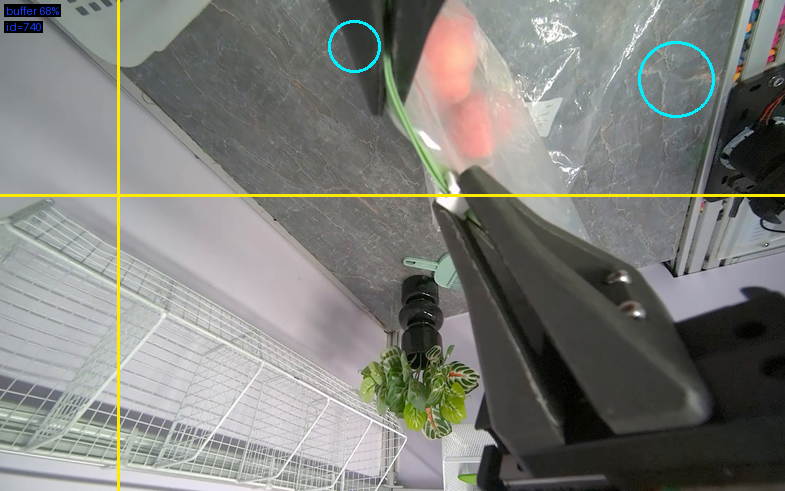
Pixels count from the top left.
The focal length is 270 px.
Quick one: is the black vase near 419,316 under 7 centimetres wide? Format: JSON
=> {"value": false}
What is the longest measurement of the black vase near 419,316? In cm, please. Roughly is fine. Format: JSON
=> {"value_cm": 20}
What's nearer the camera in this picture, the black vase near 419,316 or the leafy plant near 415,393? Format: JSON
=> {"value": "leafy plant"}
